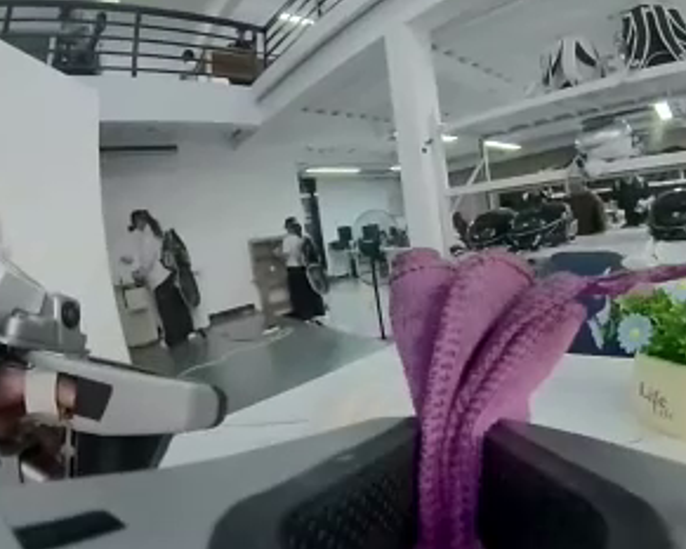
Could you estimate how far the point at [602, 5] is from the camera? No need to be exact. 6 feet.
What depth would a depth sensor at the camera report for the point at [413, 22]? No need to be exact. 7 feet.
How much distance separates the camera from the point at [656, 232]? No need to be exact. 4 feet.
Is the point at [432, 71] farther from the camera than the point at [203, 356]? (Y/N) N.
How far does the point at [413, 22] sit from the point at [602, 5]? No need to be exact. 5 feet.
Which one's further back, the point at [314, 206] or the point at [430, 503]? The point at [314, 206].
Can you measure the point at [656, 232] to the point at [430, 503]? No need to be exact. 6 feet.
Calculate the distance from the point at [203, 356] to the point at [314, 206]. No need to be exact. 10 feet.
